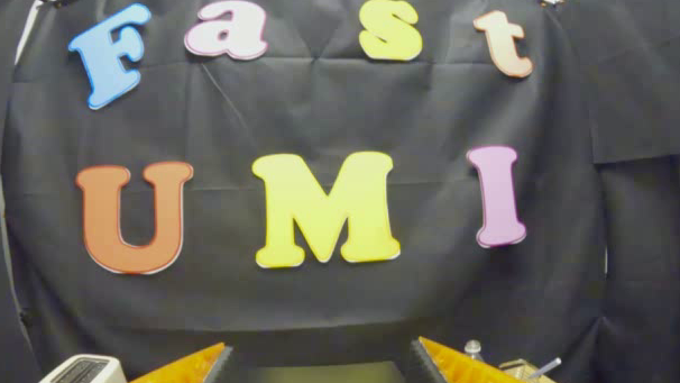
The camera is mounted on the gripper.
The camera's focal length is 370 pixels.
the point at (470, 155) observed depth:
926 mm
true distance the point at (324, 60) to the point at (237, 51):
239 mm
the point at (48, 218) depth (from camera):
720 mm
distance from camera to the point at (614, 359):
787 mm
